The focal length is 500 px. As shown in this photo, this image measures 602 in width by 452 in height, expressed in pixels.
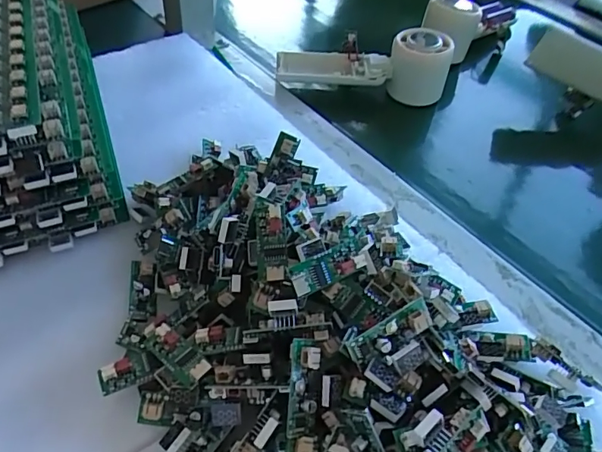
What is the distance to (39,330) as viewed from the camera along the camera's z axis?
27.1 cm

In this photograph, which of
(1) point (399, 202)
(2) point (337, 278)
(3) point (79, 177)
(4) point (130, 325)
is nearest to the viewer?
(2) point (337, 278)

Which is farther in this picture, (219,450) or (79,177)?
(79,177)

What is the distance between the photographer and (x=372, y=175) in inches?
16.07

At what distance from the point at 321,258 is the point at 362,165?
209 mm

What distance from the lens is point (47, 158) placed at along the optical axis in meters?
0.266

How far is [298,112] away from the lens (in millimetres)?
465

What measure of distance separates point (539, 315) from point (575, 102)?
268 mm

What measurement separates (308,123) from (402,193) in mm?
117

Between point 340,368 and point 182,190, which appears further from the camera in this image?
point 182,190

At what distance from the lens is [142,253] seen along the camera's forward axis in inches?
11.64

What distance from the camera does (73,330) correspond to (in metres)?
0.268

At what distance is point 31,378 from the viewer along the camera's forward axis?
25.3cm

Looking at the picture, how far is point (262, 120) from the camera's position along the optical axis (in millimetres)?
389

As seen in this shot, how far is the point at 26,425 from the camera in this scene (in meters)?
0.236

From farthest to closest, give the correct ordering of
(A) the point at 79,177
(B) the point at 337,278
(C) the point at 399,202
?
(C) the point at 399,202 > (A) the point at 79,177 > (B) the point at 337,278

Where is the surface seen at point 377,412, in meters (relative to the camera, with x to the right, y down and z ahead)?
(0.031, 0.076, 0.204)

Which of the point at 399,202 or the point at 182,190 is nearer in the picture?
the point at 182,190

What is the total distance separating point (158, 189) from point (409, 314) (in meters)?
0.176

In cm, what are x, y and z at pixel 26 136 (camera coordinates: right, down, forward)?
(-13.3, -4.3, 24.1)

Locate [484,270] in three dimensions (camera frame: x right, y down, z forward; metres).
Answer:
(0.127, 0.031, 0.346)

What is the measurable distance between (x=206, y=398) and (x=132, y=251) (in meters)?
0.110
